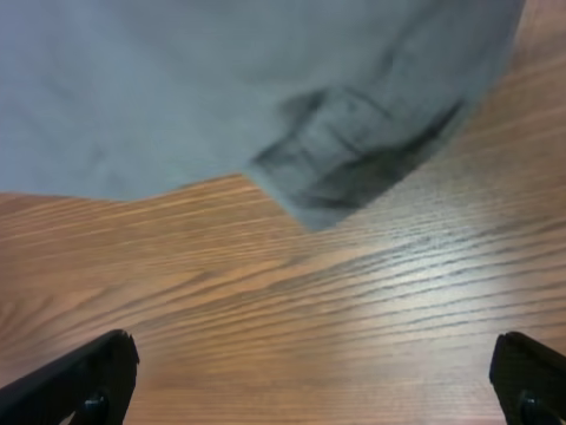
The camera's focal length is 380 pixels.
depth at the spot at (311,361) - 297 millimeters
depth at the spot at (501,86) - 176 millimeters
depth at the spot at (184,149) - 237 millimeters
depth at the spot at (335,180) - 212 millimeters
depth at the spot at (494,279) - 219 millimeters
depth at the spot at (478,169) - 195 millimeters
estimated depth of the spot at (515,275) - 213 millimeters
